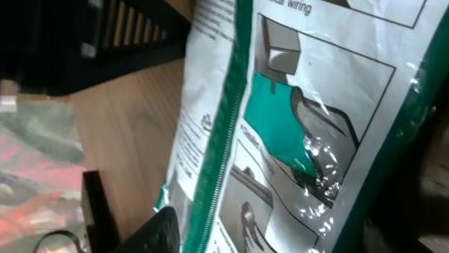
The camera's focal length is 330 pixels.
How far do you have to raise or lower the gripper, in its own frame, to point straight at the green-and-white package, in millimeters? 58 millimeters up
Tell me the sideways distance I'd have to cover to line up with the green-and-white package. In millimeters, please. 22 millimeters to the right
How far ahead of the fingertips is the green-and-white package, measured along the gripper's pointing direction, in millimeters? about 21 millimeters
